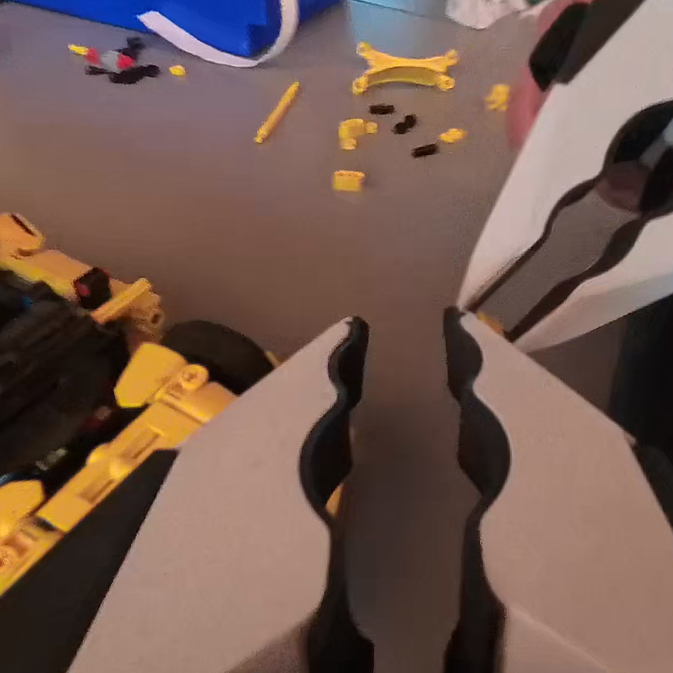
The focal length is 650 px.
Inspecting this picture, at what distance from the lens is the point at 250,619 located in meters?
0.07

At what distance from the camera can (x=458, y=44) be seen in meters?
0.54

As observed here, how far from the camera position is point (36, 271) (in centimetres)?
22.5

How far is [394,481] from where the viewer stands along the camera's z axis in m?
0.22

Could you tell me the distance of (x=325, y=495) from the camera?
0.10 metres

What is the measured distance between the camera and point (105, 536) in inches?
3.24

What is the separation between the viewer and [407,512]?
0.681ft

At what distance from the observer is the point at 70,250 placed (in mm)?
311

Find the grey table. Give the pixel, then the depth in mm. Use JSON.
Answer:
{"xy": [185, 210], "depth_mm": 338}

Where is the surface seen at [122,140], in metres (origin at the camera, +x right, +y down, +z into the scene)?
(-0.115, -0.106, 0.389)

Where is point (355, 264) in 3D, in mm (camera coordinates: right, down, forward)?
(11, -32, 310)
